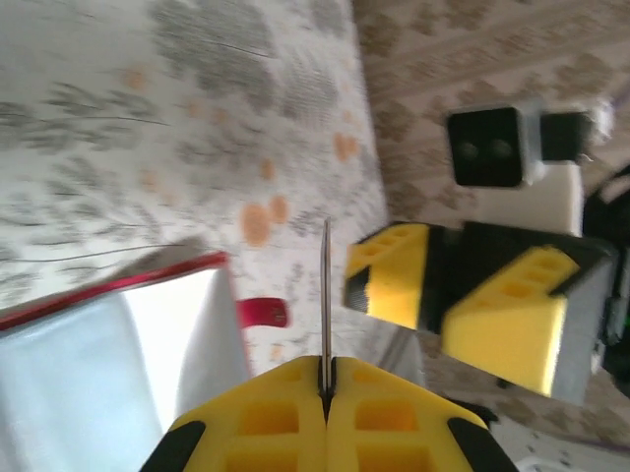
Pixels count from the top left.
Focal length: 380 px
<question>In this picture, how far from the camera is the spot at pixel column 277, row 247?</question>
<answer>35.4 cm</answer>
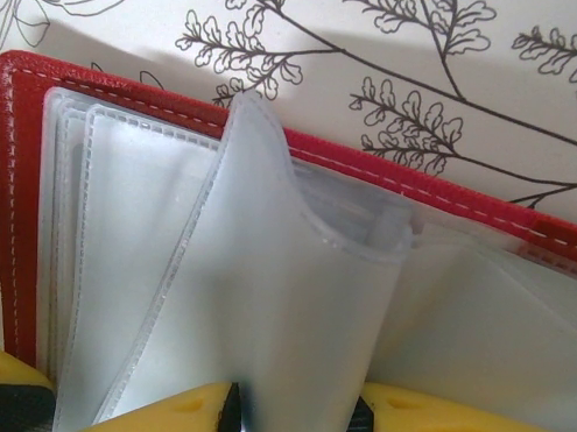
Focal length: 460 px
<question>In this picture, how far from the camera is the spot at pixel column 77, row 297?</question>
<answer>9.8 cm</answer>
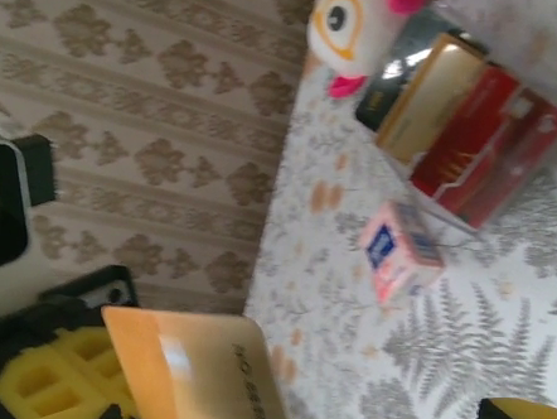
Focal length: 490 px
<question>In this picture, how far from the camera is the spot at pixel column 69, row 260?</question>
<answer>69.2 cm</answer>
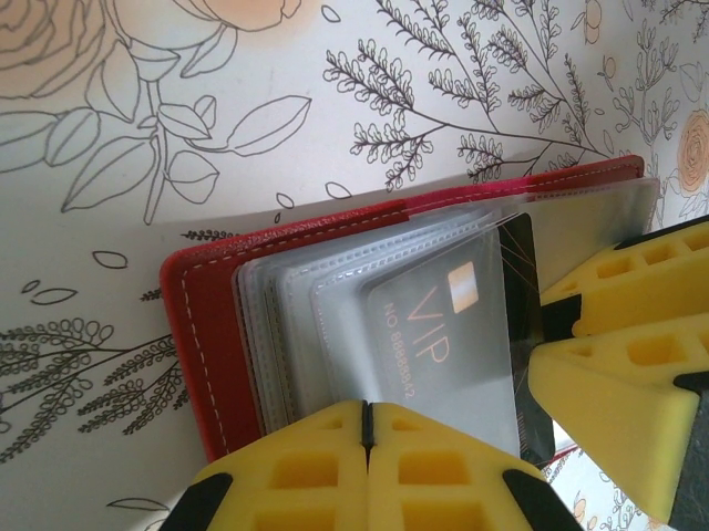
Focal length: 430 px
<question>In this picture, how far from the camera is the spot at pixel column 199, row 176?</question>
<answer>8.1 cm</answer>
